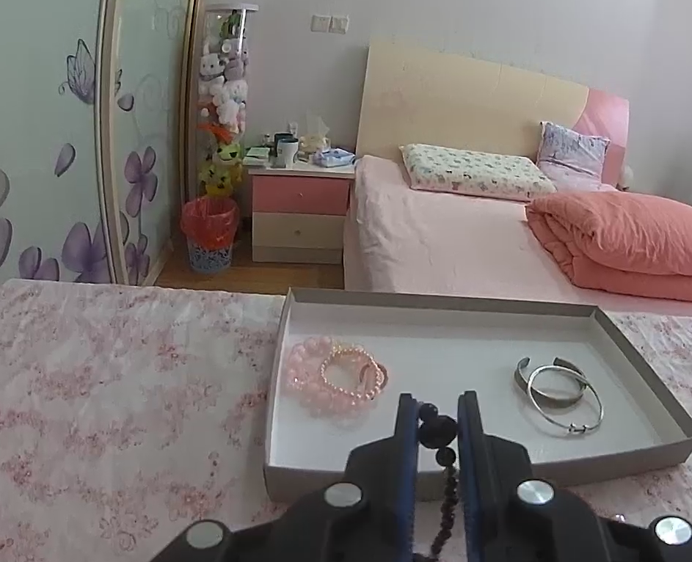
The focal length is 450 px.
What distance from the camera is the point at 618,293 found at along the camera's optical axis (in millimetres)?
1177

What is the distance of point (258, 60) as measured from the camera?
199.8cm

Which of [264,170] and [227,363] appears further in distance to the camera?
[264,170]

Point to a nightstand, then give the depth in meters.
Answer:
(301, 212), 1.999 meters

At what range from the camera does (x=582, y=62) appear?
6.541 feet

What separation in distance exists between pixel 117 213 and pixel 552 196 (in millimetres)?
1534

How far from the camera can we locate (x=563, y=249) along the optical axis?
1336mm

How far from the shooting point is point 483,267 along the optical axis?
126.4cm

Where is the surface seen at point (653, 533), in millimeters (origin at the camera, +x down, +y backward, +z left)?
(42, -52, -48)

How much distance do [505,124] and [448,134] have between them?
1.004ft

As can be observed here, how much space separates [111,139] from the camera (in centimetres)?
131.8

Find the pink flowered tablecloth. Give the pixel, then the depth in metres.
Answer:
(73, 443), 0.272 metres

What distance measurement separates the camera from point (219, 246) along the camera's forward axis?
1.95 meters

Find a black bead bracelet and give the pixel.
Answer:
(440, 432)

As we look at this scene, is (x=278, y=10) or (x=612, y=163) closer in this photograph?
(x=278, y=10)

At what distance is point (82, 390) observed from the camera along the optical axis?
320mm

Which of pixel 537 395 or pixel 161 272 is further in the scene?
pixel 161 272

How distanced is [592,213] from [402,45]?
1.29 m

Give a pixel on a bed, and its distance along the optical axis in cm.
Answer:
(477,238), 144.6 cm

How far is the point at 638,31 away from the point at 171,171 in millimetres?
2610

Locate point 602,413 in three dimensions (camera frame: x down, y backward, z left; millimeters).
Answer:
(113, -323, -212)
